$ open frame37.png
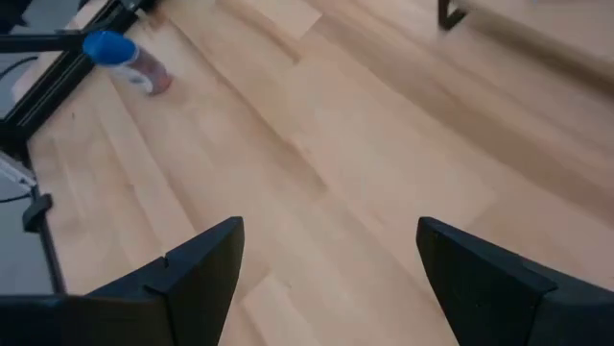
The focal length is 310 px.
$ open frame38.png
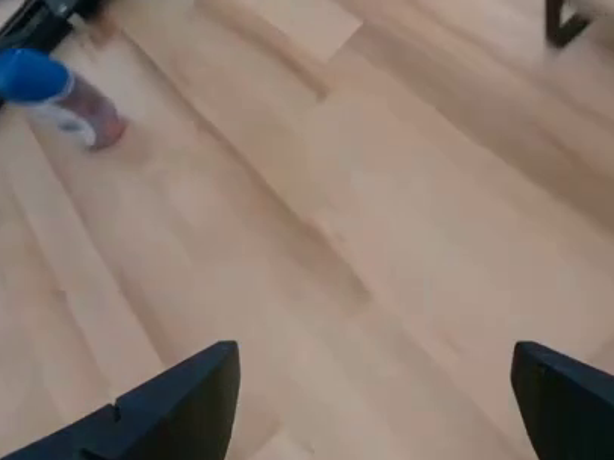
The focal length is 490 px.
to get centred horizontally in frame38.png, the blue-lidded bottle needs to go right.
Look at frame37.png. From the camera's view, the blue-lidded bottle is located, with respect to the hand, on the left.
